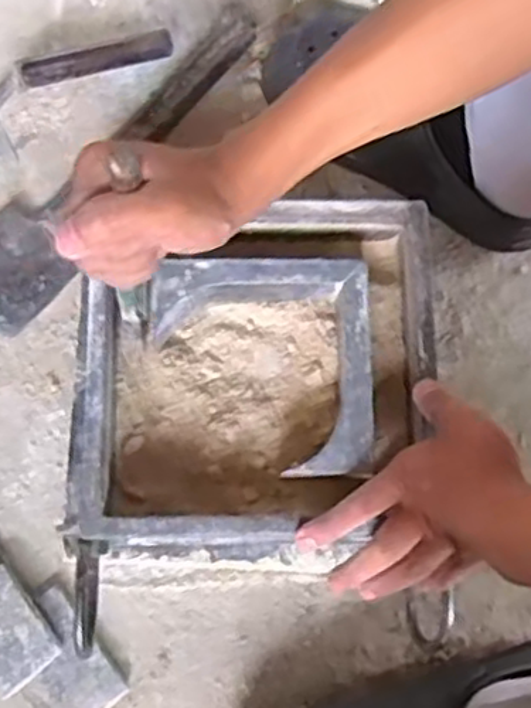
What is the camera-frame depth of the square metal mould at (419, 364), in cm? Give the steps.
Opposite edges: (425, 210), (428, 644)
Physical span across the view ≈ 29.0 cm
Span in pixels = sqrt((428 - 425)^2 + (644 - 210)^2) = 434 px
Focal length ≈ 860 px
Depth = focal length * physical span / span in pixels = 860 * 29.0 / 434 = 57.5 cm
